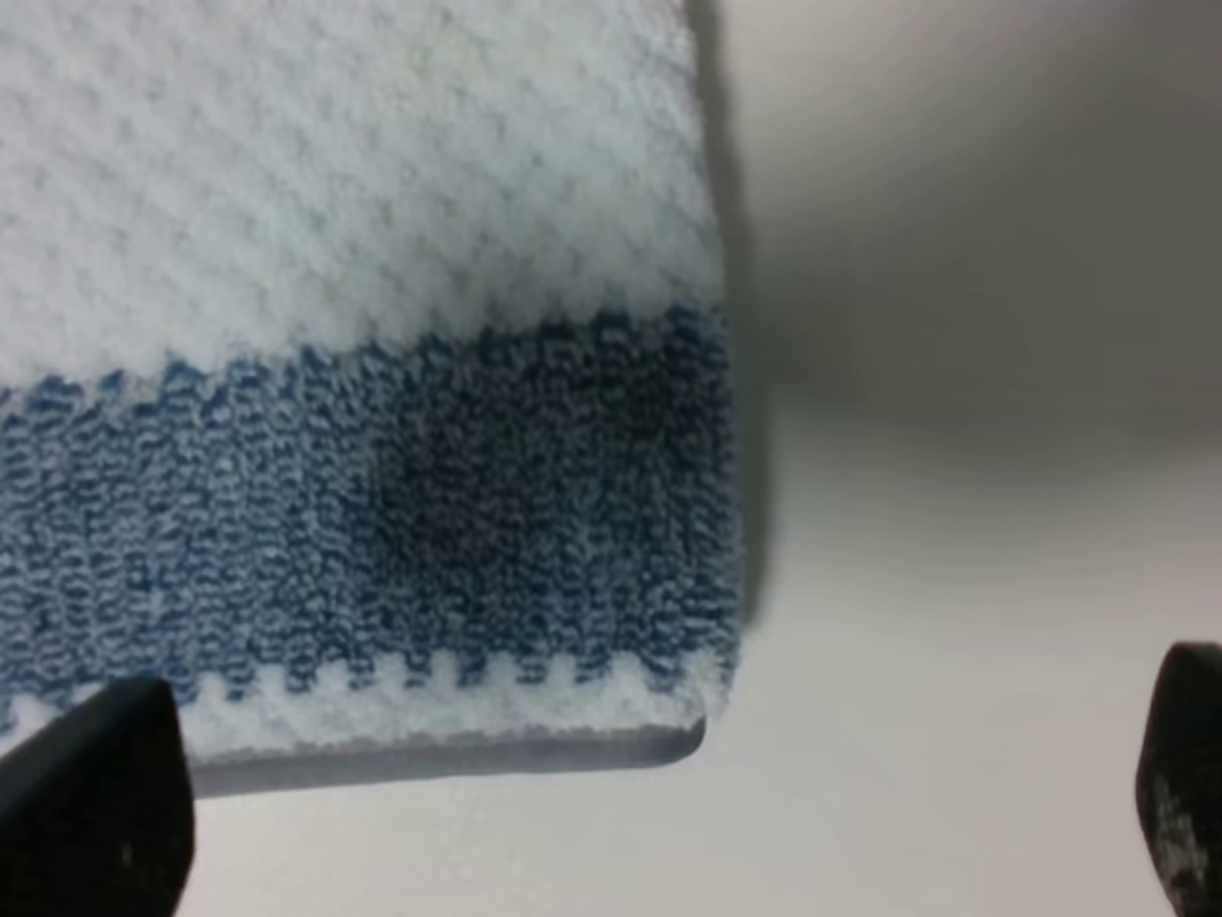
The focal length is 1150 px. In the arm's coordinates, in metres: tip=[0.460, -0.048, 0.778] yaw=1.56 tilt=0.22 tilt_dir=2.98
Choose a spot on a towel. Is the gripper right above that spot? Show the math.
Towel: pixel (440, 554)
Spot straight below the gripper: (637, 654)
Gap right in the picture ≈ -0.026 m
Gap up in the picture ≈ 0.013 m
Picture right, in the arm's axes = (cos(yaw), sin(yaw)) = (cos(1.56), sin(1.56)) = (0.011, 1.000)
Picture up, in the arm's axes = (-sin(yaw), cos(yaw)) = (-1.000, 0.011)
Move = gap right × picture right + gap up × picture up = -0.026 × (0.011, 1.000) + 0.013 × (-1.000, 0.011) = (-0.013, -0.026) m
Goal = tip + move = (0.460, -0.048) + (-0.013, -0.026) = (0.447, -0.074) m
Length of the move = √((-0.013)² + (-0.026)²) = 0.029 m
Lined up (within 0.02 m)? 0.029 ≥ 0.02, so no
